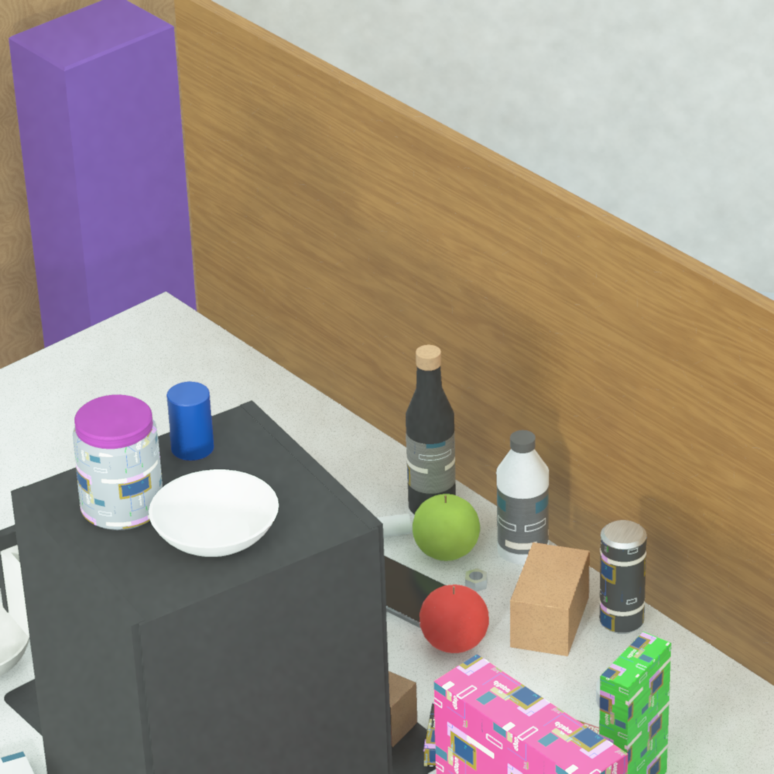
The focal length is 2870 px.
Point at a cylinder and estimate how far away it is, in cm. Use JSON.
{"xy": [190, 420], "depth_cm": 298.2}
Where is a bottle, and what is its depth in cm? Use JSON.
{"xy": [429, 433], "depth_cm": 349.2}
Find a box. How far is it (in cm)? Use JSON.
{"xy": [549, 599], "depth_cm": 331.7}
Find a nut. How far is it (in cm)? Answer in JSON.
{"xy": [476, 580], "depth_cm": 346.4}
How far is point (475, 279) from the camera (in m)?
3.53
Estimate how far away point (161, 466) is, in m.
3.01
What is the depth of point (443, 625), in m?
3.31
